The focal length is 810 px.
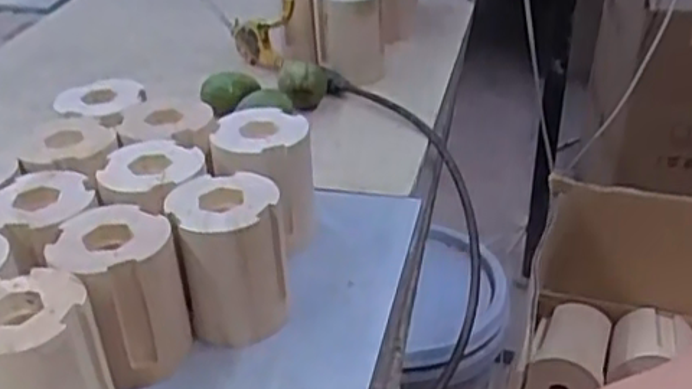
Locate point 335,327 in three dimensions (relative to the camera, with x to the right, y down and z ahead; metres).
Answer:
(-0.008, 0.098, 0.594)

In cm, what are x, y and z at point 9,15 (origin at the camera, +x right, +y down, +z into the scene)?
(-49.2, -26.1, 121.1)

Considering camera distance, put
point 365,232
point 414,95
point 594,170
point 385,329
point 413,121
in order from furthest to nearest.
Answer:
point 594,170
point 414,95
point 413,121
point 365,232
point 385,329

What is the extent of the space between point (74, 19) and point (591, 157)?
92.6 centimetres

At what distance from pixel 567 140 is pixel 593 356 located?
150.7cm

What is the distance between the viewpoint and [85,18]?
3.926 ft

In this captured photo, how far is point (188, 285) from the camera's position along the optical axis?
55.8cm

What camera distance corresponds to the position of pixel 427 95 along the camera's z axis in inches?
44.36

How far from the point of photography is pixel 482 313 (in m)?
1.07

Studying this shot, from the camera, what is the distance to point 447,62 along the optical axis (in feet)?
3.69

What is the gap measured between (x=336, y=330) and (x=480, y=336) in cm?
49.9

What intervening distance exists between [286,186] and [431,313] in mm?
446

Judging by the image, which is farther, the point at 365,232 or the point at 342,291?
the point at 365,232

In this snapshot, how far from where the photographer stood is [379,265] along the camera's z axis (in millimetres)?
661

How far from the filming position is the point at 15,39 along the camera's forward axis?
1154 mm

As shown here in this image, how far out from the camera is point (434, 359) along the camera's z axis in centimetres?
100.4

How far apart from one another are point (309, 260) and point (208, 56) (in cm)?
43.5

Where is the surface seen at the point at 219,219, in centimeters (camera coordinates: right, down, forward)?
(-8.3, 1.7, 53.8)

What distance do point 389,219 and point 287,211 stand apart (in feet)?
0.35

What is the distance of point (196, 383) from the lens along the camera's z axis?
0.55m

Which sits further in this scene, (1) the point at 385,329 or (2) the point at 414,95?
(2) the point at 414,95

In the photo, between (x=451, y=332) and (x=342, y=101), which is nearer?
(x=342, y=101)

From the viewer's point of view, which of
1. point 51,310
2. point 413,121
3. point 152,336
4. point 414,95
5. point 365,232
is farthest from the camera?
point 414,95
